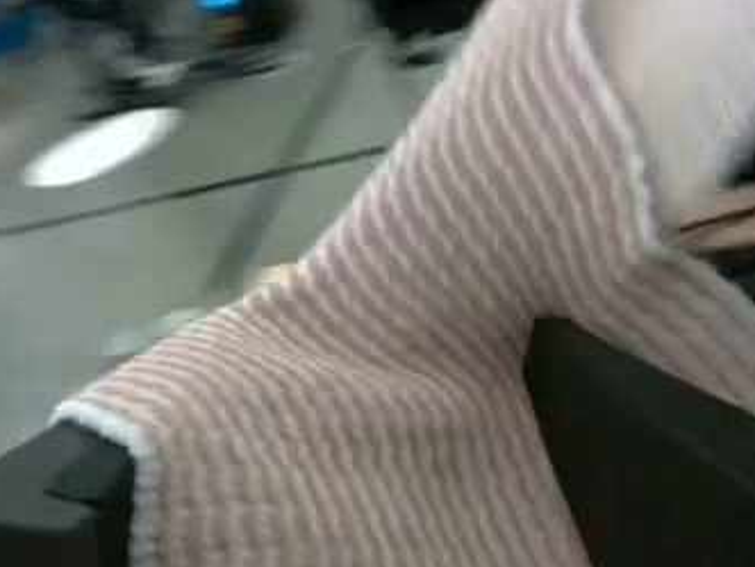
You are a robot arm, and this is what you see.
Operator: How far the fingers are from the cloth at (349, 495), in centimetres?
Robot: About 2.6 centimetres.
